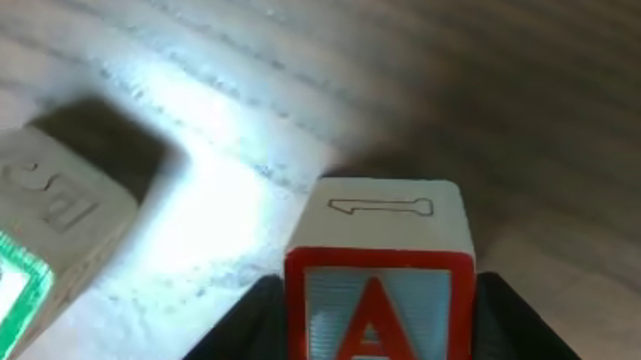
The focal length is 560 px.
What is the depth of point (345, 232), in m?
0.091
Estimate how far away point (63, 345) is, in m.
0.126
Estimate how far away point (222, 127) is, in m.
0.112
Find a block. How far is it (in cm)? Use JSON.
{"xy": [379, 251], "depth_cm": 8.6}
